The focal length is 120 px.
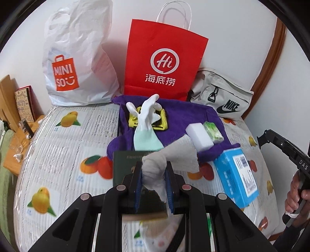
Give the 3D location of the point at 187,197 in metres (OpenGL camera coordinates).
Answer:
(0.022, -0.041, -0.068)

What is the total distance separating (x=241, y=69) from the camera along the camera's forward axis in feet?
1.390

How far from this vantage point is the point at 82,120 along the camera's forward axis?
0.296m

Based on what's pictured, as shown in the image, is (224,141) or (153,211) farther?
(224,141)

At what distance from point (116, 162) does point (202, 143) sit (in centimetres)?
21.9

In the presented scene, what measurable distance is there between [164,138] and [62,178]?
270mm

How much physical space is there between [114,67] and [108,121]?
227 millimetres

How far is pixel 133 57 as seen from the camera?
0.952 ft

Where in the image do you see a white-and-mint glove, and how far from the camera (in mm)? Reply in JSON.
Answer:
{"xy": [146, 126], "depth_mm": 276}

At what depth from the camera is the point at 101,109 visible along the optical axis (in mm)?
338

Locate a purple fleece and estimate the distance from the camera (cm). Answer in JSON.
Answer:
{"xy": [184, 118], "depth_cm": 38.6}

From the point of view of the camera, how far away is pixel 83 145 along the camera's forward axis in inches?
9.86

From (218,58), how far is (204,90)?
0.201 m

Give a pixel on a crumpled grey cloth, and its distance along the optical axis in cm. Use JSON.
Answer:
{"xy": [155, 171], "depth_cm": 10.8}

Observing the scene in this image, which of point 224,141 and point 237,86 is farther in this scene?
point 237,86

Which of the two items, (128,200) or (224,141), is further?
(224,141)

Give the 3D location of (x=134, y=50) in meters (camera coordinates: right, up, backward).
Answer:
(-0.054, 0.239, -0.271)

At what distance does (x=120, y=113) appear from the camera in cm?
28.9

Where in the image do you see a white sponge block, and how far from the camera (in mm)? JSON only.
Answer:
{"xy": [200, 138], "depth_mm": 299}

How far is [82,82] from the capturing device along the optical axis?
0.245m

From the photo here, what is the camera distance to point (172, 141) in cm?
31.3
